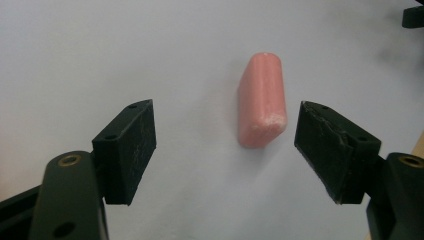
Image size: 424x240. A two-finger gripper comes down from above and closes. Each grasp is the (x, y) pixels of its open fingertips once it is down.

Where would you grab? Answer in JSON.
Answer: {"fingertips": [[224, 106], [289, 103]]}

